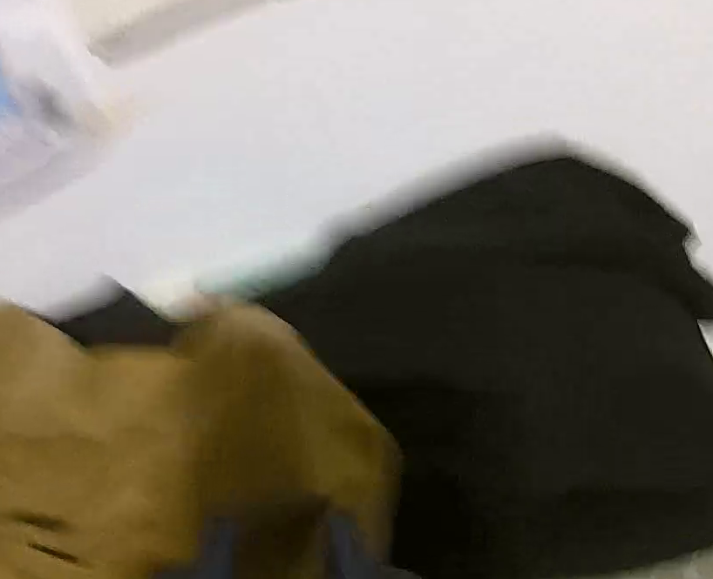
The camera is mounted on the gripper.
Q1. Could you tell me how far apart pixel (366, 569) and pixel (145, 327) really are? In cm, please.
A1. 22.4 cm.

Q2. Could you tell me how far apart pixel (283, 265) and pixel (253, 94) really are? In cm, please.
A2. 9.9 cm.

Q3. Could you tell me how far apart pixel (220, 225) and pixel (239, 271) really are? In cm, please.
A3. 3.1 cm.

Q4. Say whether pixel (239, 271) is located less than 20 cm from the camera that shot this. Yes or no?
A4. No.

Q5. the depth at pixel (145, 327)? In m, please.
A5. 0.280 m.

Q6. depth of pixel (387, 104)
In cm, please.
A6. 29.5 cm.

